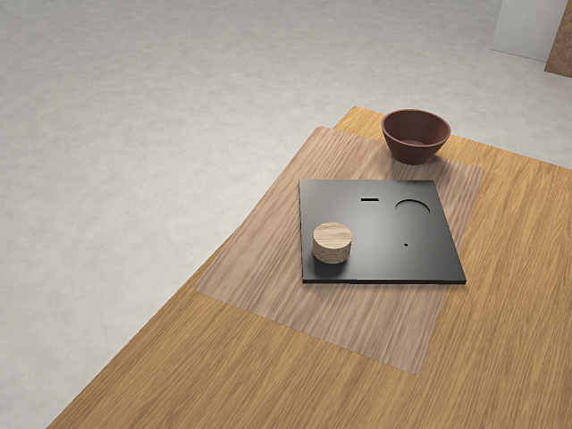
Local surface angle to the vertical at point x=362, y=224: 90 deg
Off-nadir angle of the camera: 49 deg
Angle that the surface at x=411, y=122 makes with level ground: 66 deg
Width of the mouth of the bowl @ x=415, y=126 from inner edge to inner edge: 108mm
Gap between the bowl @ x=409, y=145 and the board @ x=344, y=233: 42mm
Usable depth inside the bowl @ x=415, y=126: 48mm
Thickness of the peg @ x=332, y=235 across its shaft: 53mm
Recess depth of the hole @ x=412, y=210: 3mm
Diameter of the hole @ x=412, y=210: 53mm
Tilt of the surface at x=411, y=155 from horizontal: 65 deg
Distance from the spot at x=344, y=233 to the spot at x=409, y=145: 224mm
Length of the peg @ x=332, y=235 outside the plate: 29mm
